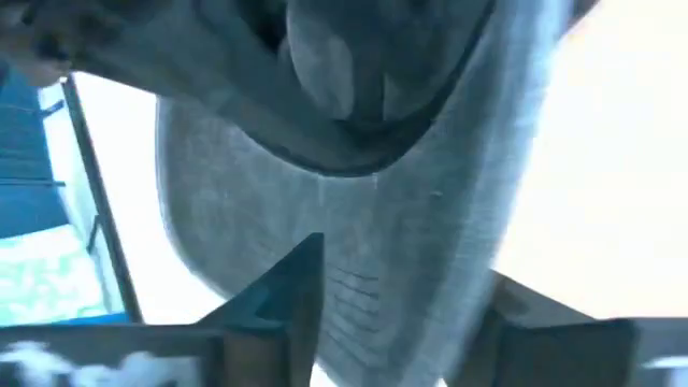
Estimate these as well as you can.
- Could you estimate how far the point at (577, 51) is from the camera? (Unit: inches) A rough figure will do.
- approximately 4 in
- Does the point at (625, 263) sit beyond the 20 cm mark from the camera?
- no
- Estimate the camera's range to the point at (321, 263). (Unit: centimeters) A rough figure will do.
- approximately 9 cm
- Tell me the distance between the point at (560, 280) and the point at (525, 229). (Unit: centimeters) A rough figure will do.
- approximately 2 cm
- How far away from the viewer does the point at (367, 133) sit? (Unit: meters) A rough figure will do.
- approximately 0.12 m
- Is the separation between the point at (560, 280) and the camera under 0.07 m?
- no
